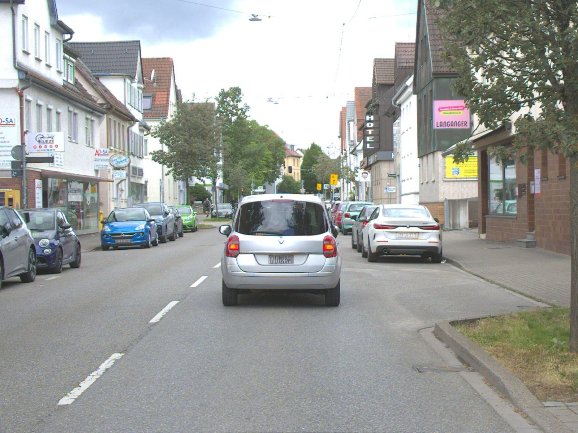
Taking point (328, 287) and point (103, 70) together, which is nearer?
point (328, 287)

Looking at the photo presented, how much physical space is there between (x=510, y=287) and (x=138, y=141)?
50.4 m

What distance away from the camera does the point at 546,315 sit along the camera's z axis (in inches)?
612

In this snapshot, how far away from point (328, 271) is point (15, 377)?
20.3 feet

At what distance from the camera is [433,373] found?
11.3 meters

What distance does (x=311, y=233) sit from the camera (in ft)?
53.9

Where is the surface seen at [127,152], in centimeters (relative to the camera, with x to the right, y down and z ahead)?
(-826, -328, 6345)

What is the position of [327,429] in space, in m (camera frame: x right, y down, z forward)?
(0.26, 1.43, 8.35)

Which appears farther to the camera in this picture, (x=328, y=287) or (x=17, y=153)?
(x=17, y=153)

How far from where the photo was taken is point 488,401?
965cm

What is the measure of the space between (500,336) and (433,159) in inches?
1892

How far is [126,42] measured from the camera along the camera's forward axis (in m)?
74.8

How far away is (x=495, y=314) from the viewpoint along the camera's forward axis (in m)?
16.7

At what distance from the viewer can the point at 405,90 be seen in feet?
250

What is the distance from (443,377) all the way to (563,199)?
2001cm

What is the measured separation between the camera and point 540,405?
908cm

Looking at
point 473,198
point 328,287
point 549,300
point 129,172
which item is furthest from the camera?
point 129,172

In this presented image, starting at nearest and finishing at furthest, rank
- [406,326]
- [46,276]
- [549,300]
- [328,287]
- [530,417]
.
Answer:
[530,417] < [406,326] < [328,287] < [549,300] < [46,276]

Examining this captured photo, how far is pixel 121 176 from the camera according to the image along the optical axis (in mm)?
63091

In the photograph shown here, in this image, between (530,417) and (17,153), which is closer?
(530,417)

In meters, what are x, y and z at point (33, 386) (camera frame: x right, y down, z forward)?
(-2.14, 1.41, 10.37)

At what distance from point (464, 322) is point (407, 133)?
60.4 m

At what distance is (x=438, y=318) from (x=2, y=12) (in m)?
30.6
